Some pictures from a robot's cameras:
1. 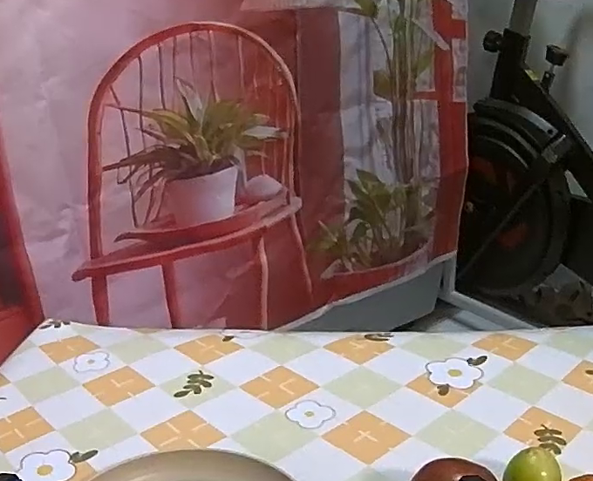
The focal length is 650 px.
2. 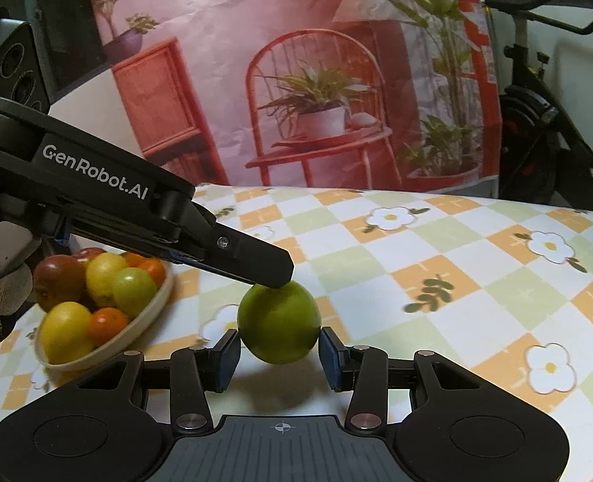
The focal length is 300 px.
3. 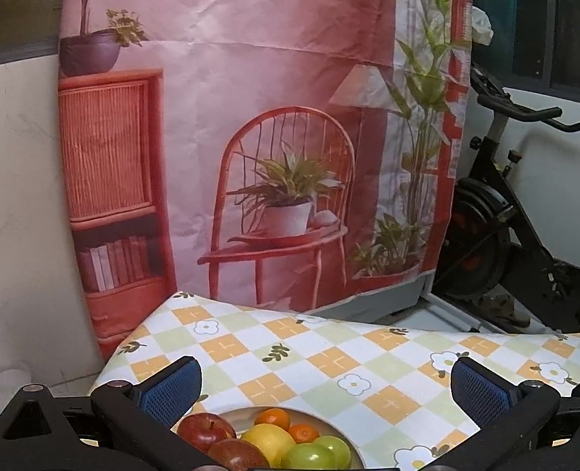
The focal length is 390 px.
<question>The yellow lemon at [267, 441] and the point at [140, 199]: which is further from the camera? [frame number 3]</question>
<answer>the point at [140, 199]</answer>
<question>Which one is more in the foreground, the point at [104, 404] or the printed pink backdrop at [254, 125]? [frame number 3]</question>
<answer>the point at [104, 404]</answer>
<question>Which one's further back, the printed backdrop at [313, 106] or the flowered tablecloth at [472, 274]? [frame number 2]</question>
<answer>the printed backdrop</answer>
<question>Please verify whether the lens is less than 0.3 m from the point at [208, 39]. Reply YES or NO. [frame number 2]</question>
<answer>NO</answer>
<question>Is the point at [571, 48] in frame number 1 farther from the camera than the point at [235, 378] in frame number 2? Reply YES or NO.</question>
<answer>YES</answer>
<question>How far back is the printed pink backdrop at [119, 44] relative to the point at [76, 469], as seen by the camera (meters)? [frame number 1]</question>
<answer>0.416 m</answer>
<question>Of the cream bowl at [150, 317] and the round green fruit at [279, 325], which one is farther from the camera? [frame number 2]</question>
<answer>the cream bowl</answer>
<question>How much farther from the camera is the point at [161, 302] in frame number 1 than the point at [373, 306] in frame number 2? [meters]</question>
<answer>0.884 m</answer>
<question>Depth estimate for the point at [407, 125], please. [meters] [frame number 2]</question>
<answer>0.849 m</answer>
